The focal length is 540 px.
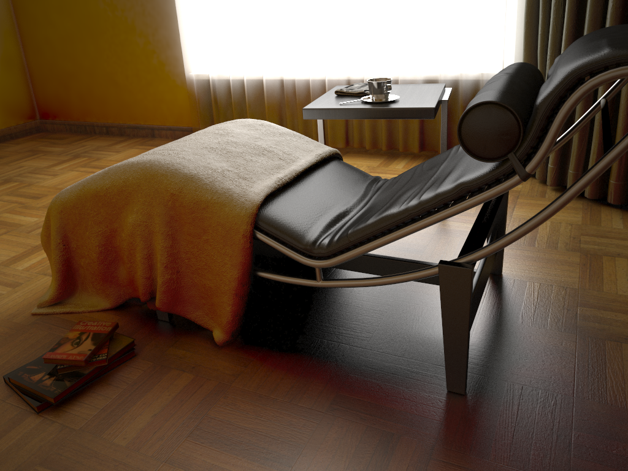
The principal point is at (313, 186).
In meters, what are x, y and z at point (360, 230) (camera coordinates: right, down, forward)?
(0.11, 0.11, 1.31)

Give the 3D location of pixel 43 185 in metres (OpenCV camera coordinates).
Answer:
(-1.56, -0.01, 3.12)

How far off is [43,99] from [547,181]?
3903 millimetres

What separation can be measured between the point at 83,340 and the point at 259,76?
2.26 m

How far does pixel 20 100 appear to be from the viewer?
4.40m

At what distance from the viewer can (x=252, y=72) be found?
341cm

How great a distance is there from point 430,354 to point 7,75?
4.16 m

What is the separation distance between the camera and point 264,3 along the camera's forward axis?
3.19 meters

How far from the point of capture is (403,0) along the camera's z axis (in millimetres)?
2844

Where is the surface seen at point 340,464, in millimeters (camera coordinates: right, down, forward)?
(55, 578, 1126)

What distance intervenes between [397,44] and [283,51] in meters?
0.70

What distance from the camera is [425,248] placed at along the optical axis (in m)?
2.04

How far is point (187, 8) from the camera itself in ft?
11.2

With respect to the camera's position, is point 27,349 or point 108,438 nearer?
point 108,438

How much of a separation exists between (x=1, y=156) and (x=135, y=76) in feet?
3.59

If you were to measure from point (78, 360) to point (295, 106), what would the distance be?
2247mm

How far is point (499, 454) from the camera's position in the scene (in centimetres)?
112

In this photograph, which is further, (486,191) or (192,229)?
(192,229)

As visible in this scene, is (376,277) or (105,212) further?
(105,212)

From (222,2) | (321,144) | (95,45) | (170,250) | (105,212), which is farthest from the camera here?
(95,45)

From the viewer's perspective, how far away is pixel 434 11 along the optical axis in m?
2.83

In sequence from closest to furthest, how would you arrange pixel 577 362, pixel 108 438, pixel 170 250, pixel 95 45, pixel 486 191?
pixel 486 191
pixel 108 438
pixel 577 362
pixel 170 250
pixel 95 45

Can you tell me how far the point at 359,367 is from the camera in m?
1.41
